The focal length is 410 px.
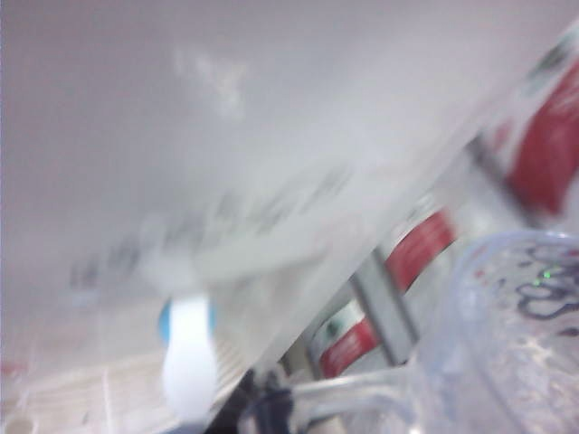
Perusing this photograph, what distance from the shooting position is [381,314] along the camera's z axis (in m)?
0.560

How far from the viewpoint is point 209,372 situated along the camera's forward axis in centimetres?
15.6

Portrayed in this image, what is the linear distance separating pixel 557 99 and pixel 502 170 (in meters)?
0.070

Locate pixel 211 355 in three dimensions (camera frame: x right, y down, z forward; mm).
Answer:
(-33, 53, 160)

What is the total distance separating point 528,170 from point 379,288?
26.3 centimetres

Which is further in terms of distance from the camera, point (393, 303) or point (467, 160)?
point (393, 303)

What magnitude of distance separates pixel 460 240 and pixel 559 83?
0.555 ft

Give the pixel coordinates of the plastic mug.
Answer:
[507,344]

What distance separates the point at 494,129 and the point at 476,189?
0.192 feet

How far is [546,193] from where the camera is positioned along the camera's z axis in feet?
1.099

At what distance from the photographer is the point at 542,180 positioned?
337 mm

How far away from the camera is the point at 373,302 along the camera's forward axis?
1.879ft

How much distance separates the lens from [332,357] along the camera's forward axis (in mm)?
700

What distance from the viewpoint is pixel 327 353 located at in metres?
0.714

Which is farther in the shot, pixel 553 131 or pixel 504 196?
pixel 504 196

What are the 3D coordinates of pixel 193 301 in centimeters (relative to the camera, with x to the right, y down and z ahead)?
(-4.3, 3.5, 17.1)

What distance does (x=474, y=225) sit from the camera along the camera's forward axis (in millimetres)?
405

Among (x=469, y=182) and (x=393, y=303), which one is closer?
(x=469, y=182)
